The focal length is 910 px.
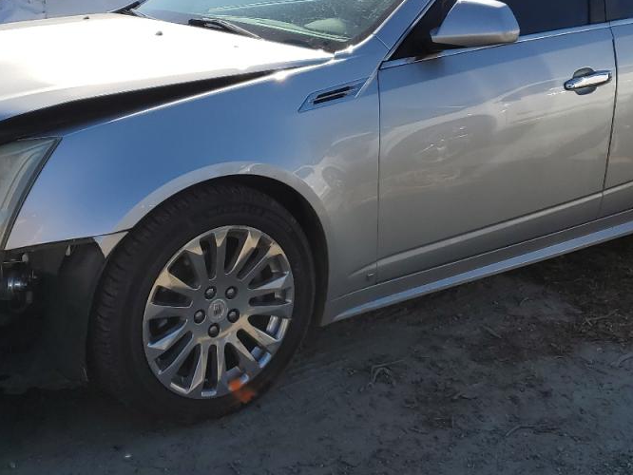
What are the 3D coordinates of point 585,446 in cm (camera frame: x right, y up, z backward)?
(91, -71, -312)

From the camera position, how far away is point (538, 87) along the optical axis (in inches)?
144

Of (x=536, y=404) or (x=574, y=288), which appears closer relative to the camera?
(x=536, y=404)

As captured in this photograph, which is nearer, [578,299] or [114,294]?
[114,294]

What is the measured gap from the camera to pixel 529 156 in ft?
12.1

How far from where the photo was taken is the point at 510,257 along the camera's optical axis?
391 centimetres

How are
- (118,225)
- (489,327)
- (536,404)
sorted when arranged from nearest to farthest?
(118,225) < (536,404) < (489,327)

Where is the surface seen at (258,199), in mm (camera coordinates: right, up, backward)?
(-192, 129, -3026)

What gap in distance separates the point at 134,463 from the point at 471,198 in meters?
1.62

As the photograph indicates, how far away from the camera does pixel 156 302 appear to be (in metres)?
2.90

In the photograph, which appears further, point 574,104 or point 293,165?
point 574,104

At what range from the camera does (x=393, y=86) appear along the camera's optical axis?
3.28 metres

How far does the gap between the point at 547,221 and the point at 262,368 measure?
1485mm

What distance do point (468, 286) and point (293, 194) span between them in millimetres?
1545

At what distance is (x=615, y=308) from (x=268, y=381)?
183 centimetres

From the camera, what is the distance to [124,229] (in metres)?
2.73

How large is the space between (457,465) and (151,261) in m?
1.19

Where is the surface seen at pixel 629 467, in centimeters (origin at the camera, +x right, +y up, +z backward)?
(102, -75, -301)

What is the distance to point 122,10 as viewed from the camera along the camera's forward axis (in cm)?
439

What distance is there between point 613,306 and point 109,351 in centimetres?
246

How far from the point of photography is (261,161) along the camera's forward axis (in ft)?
9.75

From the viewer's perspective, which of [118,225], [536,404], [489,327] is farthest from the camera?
[489,327]

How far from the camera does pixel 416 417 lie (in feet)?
10.7
